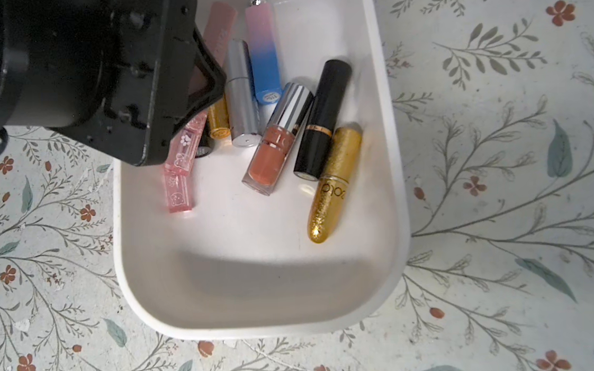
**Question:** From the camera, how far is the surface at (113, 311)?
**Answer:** 25.9 cm.

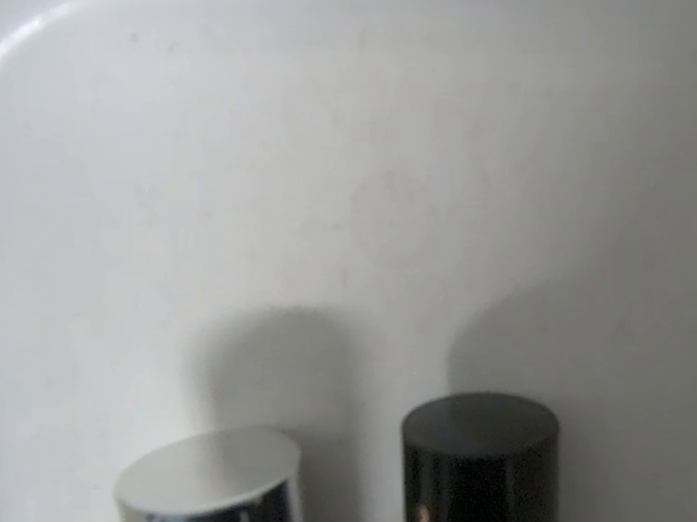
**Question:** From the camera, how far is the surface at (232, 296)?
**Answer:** 9.0 cm.

